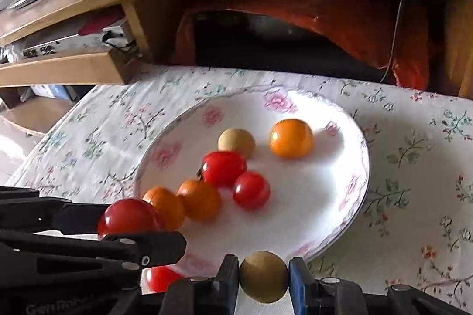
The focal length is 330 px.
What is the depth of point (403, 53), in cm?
37.7
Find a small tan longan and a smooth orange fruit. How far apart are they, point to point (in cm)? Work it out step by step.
Small tan longan: pixel (262, 270), depth ≈ 13.5 cm
Smooth orange fruit: pixel (291, 140), depth ≈ 24.6 cm
Difference across the image ≈ 7.5 cm
Depth difference = 24.6 − 13.5 = 11.1 cm
Straight-line distance = √(difference across the image² + depth difference²) = √(7.5² + 11.1²) = 13.4 cm
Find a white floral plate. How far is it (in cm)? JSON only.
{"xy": [318, 194], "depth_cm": 23.8}
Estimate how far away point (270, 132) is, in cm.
25.9
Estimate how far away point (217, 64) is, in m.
0.42
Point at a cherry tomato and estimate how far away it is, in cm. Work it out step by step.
Pixel: (252, 190)
Edges: (238, 177), (264, 204)
Apparent span = √((264 − 238)² + (204 − 177)²) = 37 px
Real span ≈ 2.7 cm
Distance from the camera = focal length × real span / apparent span = 330 × 2.7 / 37 = 24.1 cm
